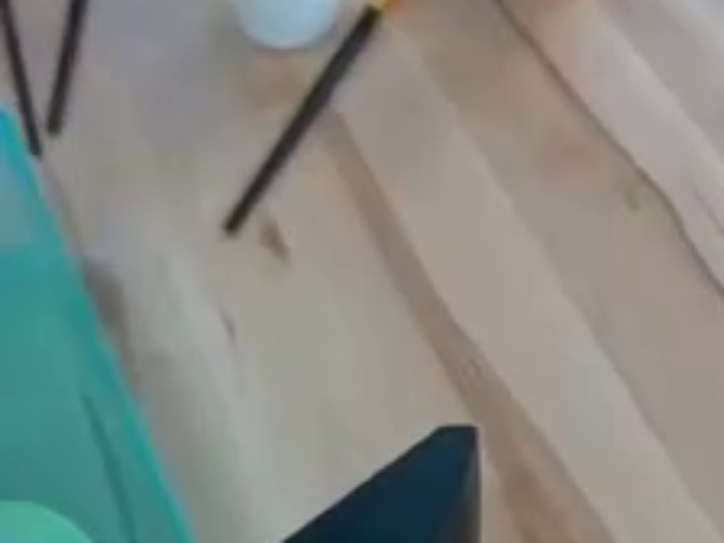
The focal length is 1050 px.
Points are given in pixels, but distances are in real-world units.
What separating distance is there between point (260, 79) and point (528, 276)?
15.7 centimetres

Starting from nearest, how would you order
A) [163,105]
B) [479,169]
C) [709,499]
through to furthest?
1. [709,499]
2. [479,169]
3. [163,105]

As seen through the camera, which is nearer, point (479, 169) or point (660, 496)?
point (660, 496)

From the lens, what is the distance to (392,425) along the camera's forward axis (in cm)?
37.6

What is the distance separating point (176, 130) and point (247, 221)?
60mm

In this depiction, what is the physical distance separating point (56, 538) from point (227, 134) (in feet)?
0.88

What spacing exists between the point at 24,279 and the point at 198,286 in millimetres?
68

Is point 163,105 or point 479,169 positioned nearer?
point 479,169

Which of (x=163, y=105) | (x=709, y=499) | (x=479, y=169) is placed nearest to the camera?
(x=709, y=499)

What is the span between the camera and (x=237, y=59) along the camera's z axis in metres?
0.49

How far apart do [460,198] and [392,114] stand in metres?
0.06

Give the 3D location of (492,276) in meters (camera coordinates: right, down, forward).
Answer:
(0.052, 0.002, 0.405)

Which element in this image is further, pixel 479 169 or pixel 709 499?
pixel 479 169

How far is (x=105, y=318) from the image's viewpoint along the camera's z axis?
419mm

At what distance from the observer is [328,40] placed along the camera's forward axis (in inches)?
19.22

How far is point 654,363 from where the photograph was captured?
0.37 m

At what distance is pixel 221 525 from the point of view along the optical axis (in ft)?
1.20

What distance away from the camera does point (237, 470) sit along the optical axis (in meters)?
0.38

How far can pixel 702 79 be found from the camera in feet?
1.47

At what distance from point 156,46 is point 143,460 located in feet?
0.67

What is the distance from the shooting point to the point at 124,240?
1.439ft

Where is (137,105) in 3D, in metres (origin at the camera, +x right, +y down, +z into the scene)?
(-0.093, -0.071, 0.479)

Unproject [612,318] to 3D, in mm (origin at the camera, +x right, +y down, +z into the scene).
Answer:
(95, 17, 387)
